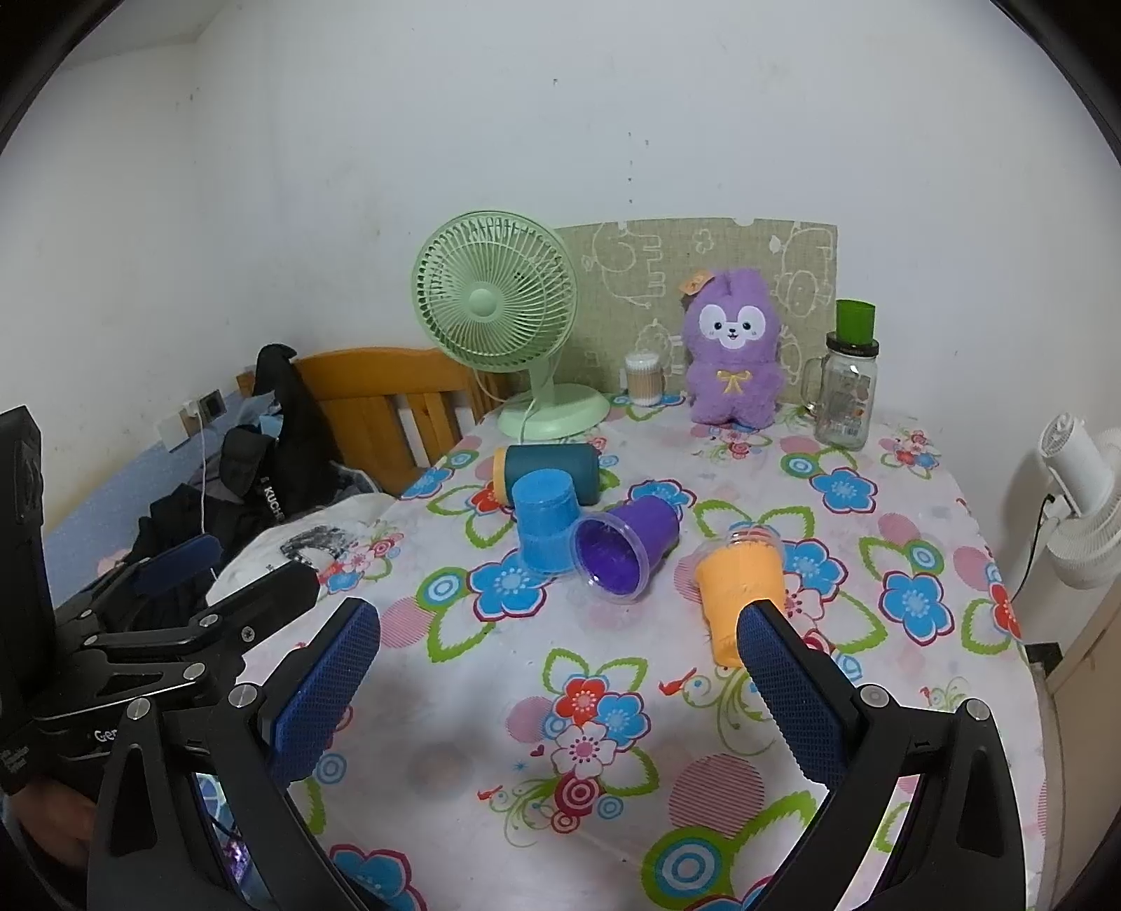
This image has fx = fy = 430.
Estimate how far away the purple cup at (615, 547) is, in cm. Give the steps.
Physical span ≈ 9.5 cm
Endpoints: (590, 586), (650, 495)
Span in the image = √((650 − 590)² + (586 − 495)²) = 109 px
Depth = focal length × physical span / span in the image = 430 × 9.5 / 109 = 37.5 cm
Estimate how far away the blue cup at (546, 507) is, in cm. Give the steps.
Physical span ≈ 9.3 cm
Endpoints: (540, 469), (557, 573)
Span in the image = √((557 − 540)² + (573 − 469)²) = 105 px
Depth = focal length × physical span / span in the image = 430 × 9.3 / 105 = 38.1 cm
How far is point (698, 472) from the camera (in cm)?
48.6
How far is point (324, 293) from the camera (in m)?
0.825
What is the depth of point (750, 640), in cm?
10.2
